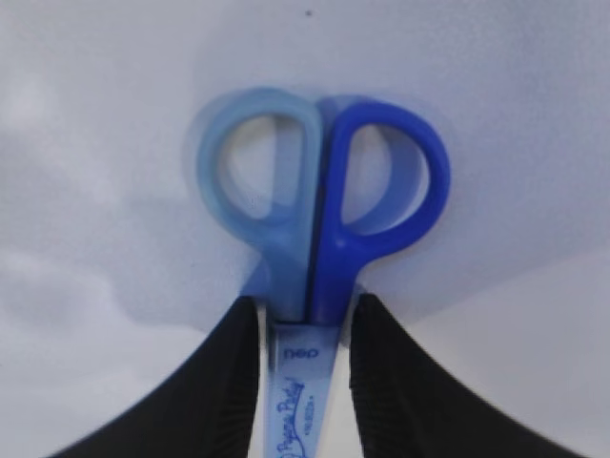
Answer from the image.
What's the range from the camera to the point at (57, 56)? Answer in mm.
around 91 millimeters
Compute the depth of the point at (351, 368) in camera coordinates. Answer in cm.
around 11.8 centimeters
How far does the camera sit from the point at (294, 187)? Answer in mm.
around 103 millimeters
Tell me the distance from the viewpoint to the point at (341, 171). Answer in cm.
around 9.6 centimeters
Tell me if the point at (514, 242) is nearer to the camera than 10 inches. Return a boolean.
true
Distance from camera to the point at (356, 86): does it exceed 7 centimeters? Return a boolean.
true
